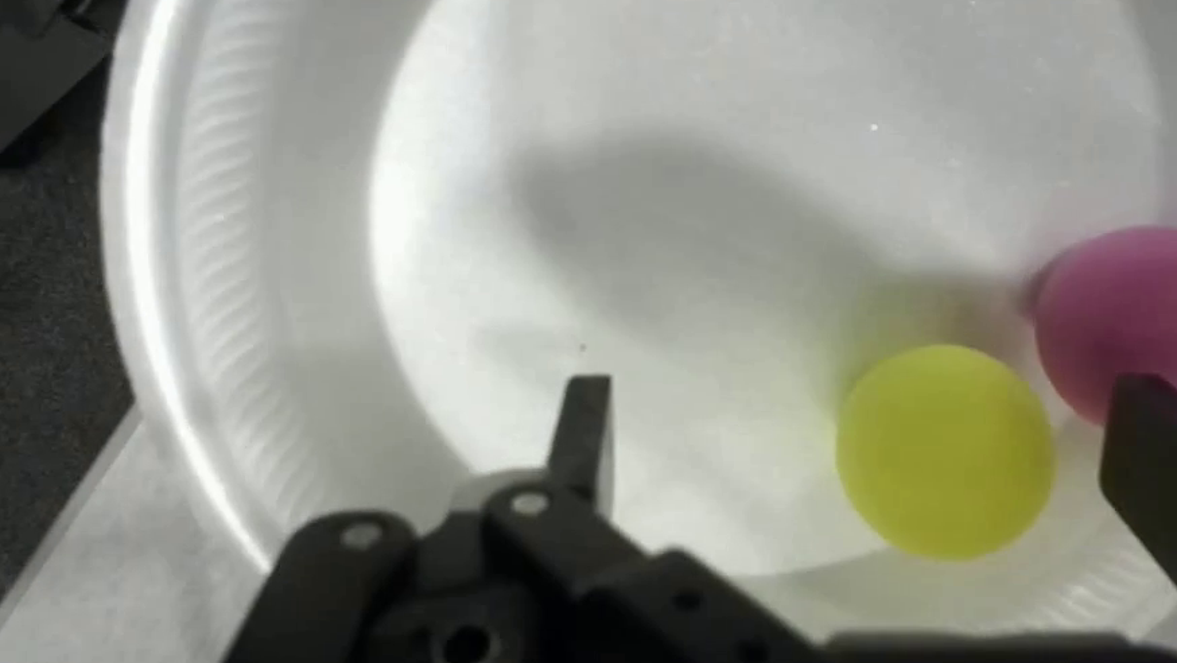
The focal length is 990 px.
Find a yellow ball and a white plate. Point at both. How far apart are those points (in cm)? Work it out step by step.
Yellow ball: at (944, 452), depth: about 18.1 cm
White plate: at (744, 15), depth: about 17.7 cm
Gap in the image plane: about 8.7 cm
Depth gap = 18.1 - 17.7 = 0.4 cm
Straight-line distance = sqrt(gap in the image plane^2 + depth gap^2) = sqrt(8.7^2 + 0.4^2) = 8.7 cm
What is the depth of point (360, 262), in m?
0.185
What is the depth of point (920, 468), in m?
0.182
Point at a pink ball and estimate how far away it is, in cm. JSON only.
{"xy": [1162, 318], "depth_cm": 17.7}
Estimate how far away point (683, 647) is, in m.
0.086
